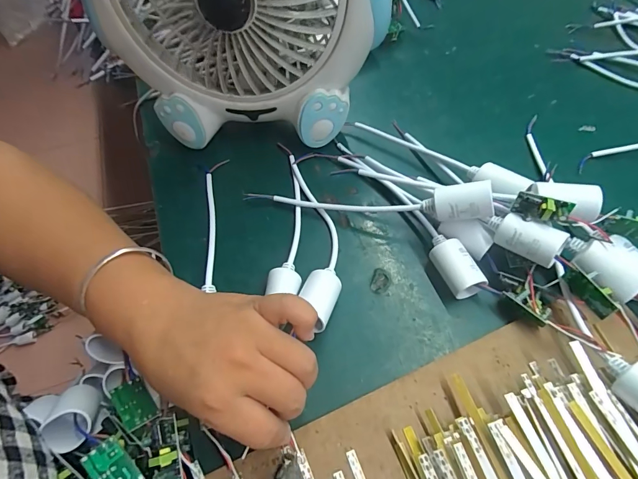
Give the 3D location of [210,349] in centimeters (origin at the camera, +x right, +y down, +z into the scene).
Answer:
(-6.1, 6.1, 20.4)

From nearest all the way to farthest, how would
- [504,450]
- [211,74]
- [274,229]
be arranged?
[504,450] → [274,229] → [211,74]

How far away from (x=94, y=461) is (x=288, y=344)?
5.54 inches

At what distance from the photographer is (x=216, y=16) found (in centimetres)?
27.7

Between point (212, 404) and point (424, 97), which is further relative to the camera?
point (424, 97)

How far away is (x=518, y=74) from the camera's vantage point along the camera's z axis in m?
0.444

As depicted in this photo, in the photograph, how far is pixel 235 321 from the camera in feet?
0.718

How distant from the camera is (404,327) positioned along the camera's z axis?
28.8 centimetres

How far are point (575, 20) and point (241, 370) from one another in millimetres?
599

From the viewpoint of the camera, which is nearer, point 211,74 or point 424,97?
point 211,74

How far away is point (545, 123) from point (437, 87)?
0.405ft

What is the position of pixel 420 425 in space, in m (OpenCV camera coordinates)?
(0.069, 0.126, 0.248)

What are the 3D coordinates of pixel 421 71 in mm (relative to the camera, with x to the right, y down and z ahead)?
(125, -205, 445)

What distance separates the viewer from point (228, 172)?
1.253 feet

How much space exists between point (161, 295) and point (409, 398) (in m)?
0.183

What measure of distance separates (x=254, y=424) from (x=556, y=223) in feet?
0.829

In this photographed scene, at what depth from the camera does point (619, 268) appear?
0.864 feet

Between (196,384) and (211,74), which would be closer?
(196,384)

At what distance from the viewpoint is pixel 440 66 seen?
45.0 centimetres

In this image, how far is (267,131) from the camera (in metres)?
0.400

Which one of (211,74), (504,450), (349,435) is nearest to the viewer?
(504,450)

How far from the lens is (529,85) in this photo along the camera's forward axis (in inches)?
17.00

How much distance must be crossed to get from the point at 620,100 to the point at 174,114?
0.483m
